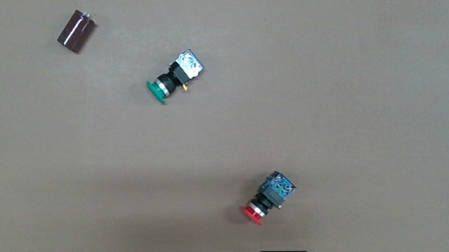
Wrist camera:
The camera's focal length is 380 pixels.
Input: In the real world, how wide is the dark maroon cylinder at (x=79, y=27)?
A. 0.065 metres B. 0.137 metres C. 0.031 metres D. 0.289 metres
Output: C
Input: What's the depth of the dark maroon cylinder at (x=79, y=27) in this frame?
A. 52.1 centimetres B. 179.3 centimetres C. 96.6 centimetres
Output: A
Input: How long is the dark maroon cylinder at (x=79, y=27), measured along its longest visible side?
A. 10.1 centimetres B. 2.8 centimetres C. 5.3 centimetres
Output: C
